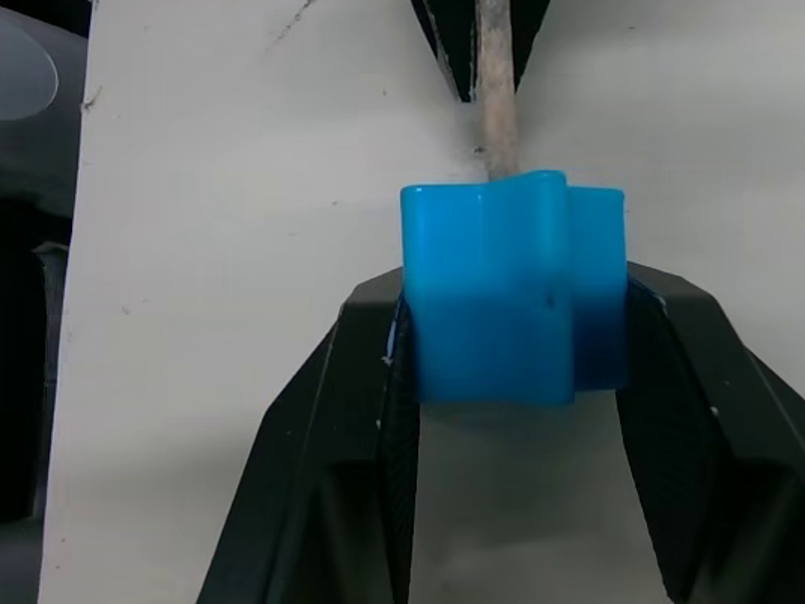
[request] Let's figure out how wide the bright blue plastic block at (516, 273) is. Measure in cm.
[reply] around 3.0 cm
